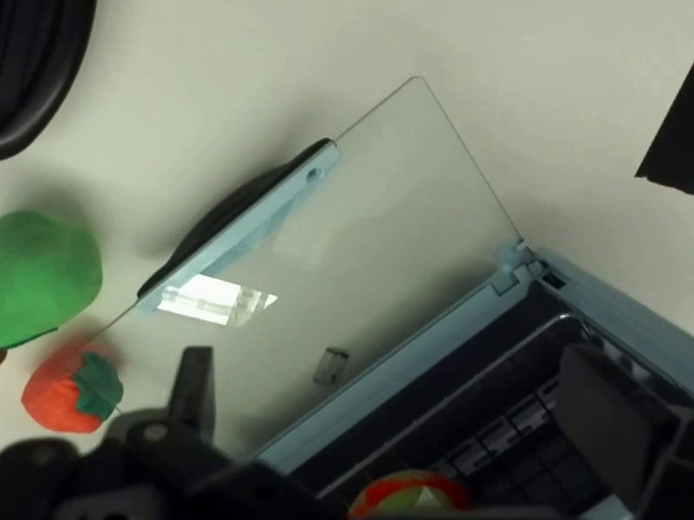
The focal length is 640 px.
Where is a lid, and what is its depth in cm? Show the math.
Position in the image: (363, 243)
Endpoints: (146, 408), (472, 160)
Span in pixels = √((472 - 146)² + (408 - 160)²) = 410 px
Physical span ≈ 26.5 cm
Distance = focal length × physical span / span in pixels = 640 × 26.5 / 410 = 41.4 cm
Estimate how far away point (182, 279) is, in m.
0.349
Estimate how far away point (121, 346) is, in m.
0.412
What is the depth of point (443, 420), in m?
0.386
